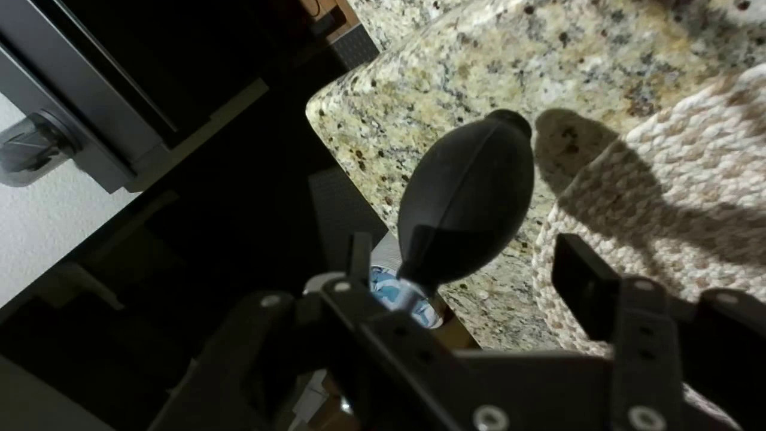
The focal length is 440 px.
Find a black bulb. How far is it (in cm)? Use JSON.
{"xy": [473, 191], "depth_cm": 16.3}
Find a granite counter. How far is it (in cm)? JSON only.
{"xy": [419, 102], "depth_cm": 26.8}
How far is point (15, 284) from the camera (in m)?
1.112
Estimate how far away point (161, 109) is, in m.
0.980
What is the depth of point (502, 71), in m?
0.229
